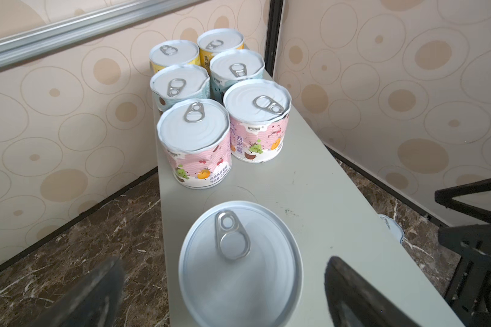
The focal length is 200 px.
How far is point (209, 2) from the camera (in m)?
0.536
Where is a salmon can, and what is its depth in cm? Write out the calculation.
Pixel: (257, 101)
Edges: (257, 79), (257, 162)
Size in pixels = 162 - 79 = 83 px
Real size ≈ 9.5 cm
Depth = focal length × real size / size in pixels = 200 × 9.5 / 83 = 22.9 cm
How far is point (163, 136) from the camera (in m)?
0.200
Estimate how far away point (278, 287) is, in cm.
11.8
